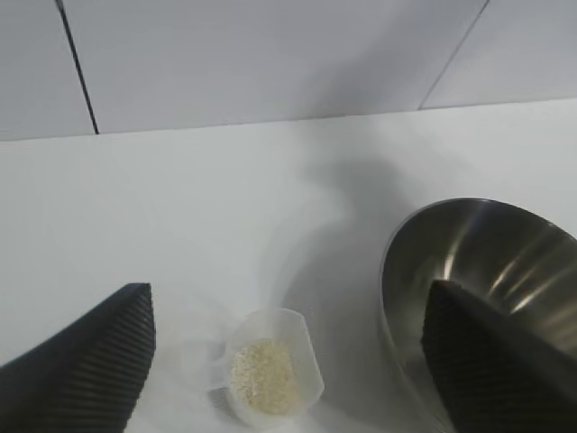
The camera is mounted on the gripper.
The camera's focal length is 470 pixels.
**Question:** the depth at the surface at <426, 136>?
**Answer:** Around 565 millimetres.

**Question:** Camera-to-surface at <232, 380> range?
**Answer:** The camera is 341 millimetres from the surface at <232, 380>.

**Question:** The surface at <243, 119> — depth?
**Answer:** The surface at <243, 119> sits about 534 millimetres away.

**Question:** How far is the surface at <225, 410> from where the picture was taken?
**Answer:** It's 346 millimetres away.

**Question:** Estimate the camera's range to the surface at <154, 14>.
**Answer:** About 395 millimetres.

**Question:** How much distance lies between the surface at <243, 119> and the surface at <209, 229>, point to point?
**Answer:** I get 157 millimetres.

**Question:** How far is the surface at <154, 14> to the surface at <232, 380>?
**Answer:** Close to 301 millimetres.

